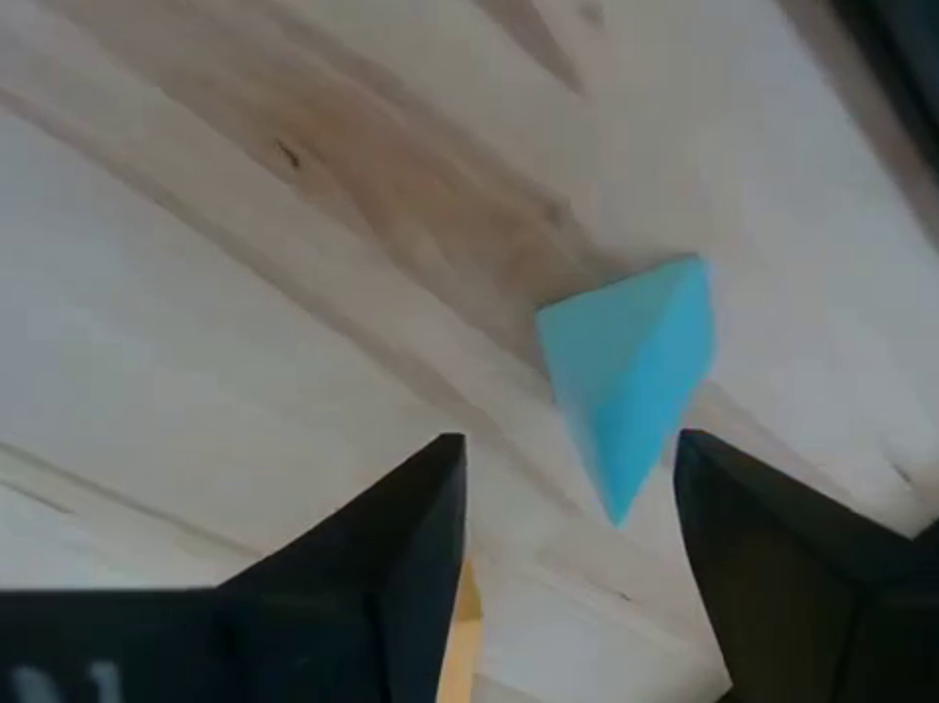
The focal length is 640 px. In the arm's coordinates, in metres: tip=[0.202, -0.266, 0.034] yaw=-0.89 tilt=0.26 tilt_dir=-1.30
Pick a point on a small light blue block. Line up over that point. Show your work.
Small light blue block: at (627, 334)
Going straight down, the gripper lands at: (505, 343)
Offset right in the image ~ 0.025 m
Offset up in the image ~ 0.004 m
Image right, in the arm's axes = (cos(yaw), sin(yaw)) = (cos(-0.89), sin(-0.89)) = (0.629, -0.777)
Image up, in the arm's axes = (-sin(yaw), cos(yaw)) = (0.777, 0.629)
Move = offset right * image right + offset up * image up = 0.025 * (0.629, -0.777) + 0.004 * (0.777, 0.629) = (0.019, -0.017) m
New position = tip + move = (0.202, -0.266) + (0.019, -0.017) = (0.221, -0.283) m
Distance to move = sqrt(0.019**2 + (-0.017)**2) = 0.025 m
Lined up before the move (within 0.02 m)? 0.025 >= 0.02, so no
